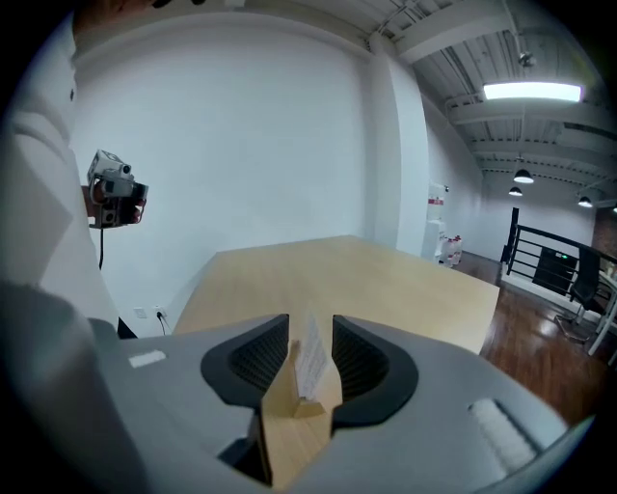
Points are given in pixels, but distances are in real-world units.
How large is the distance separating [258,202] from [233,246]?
326mm

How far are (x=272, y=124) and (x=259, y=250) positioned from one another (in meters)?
0.81

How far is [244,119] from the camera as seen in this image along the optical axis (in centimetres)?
69.4

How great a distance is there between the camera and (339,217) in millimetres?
1126

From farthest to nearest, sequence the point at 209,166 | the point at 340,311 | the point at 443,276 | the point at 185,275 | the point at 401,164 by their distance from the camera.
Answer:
the point at 401,164
the point at 185,275
the point at 209,166
the point at 443,276
the point at 340,311

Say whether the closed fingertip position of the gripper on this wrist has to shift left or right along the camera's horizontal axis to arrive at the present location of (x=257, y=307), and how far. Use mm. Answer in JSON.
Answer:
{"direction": "left", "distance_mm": 131}

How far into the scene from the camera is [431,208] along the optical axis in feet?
4.63

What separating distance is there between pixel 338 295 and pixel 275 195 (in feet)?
2.45

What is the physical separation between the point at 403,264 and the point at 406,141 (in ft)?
3.53

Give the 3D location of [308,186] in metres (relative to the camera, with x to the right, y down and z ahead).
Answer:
(-0.011, -0.410, 0.968)

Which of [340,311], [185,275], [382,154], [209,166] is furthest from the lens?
[382,154]

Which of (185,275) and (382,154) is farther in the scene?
(382,154)

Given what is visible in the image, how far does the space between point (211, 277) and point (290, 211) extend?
0.63 metres

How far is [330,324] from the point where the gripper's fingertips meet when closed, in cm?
23.8

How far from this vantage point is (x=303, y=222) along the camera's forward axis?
1.02 metres

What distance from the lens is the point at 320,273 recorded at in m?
0.54

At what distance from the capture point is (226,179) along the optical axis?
76.1cm

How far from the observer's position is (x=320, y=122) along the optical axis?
87.5 cm

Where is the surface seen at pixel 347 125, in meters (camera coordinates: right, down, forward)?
(0.304, -0.963, 0.955)

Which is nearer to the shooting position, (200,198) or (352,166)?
(200,198)

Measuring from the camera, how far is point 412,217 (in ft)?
3.73

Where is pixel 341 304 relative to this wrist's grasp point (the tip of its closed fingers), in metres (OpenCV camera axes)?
(0.093, 0.104, 0.263)

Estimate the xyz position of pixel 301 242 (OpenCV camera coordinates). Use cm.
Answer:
(-5.7, -2.1, 98.9)

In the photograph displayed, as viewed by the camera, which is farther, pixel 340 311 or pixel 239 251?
pixel 239 251

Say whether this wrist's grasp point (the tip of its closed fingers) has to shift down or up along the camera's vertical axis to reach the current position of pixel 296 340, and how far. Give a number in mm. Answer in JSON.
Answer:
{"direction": "down", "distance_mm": 137}

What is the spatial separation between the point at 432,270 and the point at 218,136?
4.357 ft

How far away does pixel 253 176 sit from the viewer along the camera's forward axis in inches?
32.12
